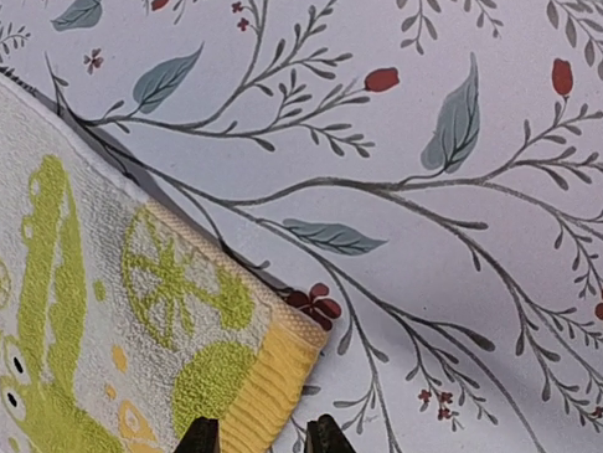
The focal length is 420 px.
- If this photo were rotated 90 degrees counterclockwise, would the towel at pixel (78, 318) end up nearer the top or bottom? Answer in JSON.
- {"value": "bottom"}
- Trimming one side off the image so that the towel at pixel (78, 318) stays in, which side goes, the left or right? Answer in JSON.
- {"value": "right"}
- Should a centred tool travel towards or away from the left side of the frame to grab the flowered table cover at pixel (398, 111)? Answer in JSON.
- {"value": "away from"}
